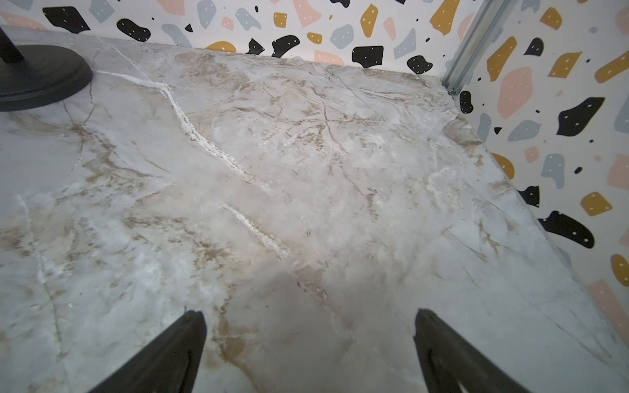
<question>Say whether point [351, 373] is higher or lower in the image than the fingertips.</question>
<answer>lower</answer>
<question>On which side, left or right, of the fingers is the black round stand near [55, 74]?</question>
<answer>left</answer>
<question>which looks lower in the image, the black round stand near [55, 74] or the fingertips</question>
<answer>the fingertips</answer>
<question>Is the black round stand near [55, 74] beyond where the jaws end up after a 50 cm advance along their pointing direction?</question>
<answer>no</answer>
